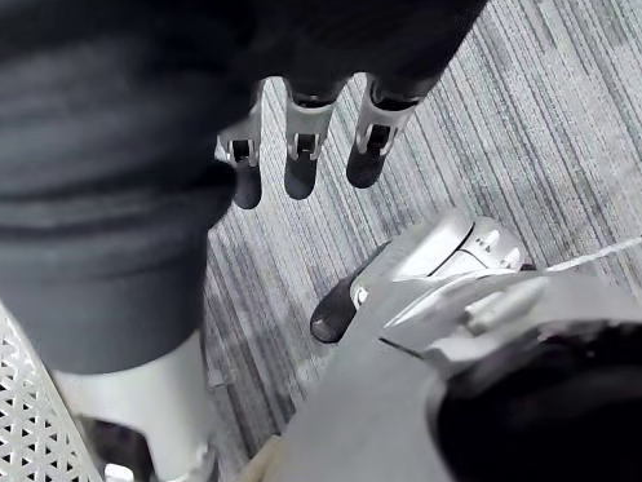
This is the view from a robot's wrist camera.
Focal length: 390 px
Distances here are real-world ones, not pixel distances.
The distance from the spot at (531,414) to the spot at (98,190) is 3.4 in.
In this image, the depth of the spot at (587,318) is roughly 3.8 in.
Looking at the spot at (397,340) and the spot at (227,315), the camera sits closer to the spot at (397,340).
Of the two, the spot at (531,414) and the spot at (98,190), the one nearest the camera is the spot at (98,190).
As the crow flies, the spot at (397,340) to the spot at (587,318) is 3.6 in.
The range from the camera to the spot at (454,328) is 6.0 in.
